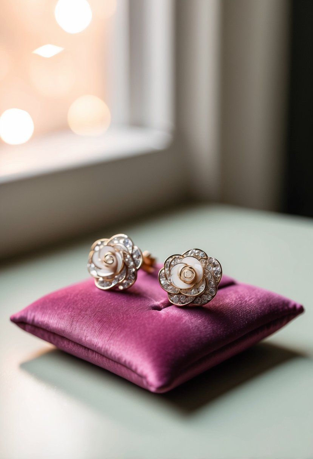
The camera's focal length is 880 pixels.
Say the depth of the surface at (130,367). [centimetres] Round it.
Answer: The camera is 26 centimetres from the surface at (130,367).
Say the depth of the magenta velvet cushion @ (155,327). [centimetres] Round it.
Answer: The camera is 27 centimetres from the magenta velvet cushion @ (155,327).
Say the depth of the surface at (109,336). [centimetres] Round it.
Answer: The camera is 27 centimetres from the surface at (109,336).
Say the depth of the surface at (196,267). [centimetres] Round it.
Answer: The camera is 28 centimetres from the surface at (196,267).
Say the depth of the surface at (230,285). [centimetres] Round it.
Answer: The camera is 30 centimetres from the surface at (230,285).
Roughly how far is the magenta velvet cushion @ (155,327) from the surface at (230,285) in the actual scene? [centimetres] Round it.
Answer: It's about 5 centimetres.
